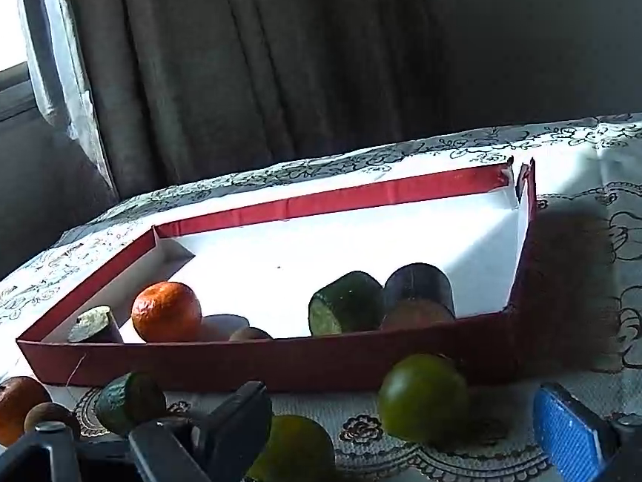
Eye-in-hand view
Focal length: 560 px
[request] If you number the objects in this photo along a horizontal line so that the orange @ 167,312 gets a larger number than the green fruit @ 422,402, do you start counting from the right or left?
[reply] Right
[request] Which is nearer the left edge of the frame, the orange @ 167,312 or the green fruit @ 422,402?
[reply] The orange
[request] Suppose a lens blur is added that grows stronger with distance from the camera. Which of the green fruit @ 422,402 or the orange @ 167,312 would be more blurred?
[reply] The orange
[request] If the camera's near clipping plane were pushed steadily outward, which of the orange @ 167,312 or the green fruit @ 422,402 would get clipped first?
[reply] The green fruit
